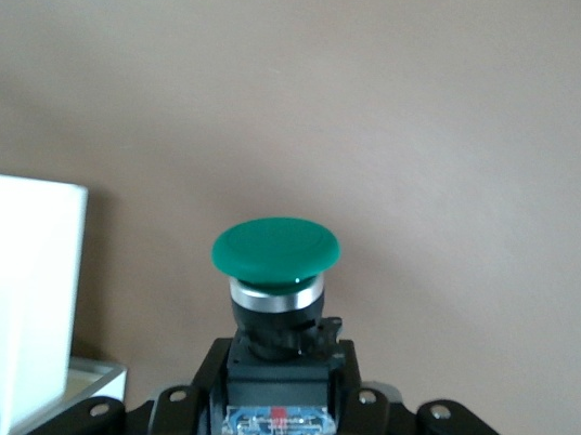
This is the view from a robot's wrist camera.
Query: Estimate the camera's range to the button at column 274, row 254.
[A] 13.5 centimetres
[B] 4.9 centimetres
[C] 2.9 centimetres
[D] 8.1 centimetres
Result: A
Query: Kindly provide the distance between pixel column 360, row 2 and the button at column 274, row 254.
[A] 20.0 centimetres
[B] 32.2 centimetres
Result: B
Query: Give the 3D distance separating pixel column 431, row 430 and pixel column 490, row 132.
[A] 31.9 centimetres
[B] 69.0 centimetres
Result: A
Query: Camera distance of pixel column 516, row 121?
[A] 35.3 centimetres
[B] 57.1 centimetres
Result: A
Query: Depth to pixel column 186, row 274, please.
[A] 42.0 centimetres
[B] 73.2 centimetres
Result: A
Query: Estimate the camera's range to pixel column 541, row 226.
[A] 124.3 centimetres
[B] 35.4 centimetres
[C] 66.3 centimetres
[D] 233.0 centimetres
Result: B
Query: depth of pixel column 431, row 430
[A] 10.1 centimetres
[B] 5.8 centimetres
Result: A
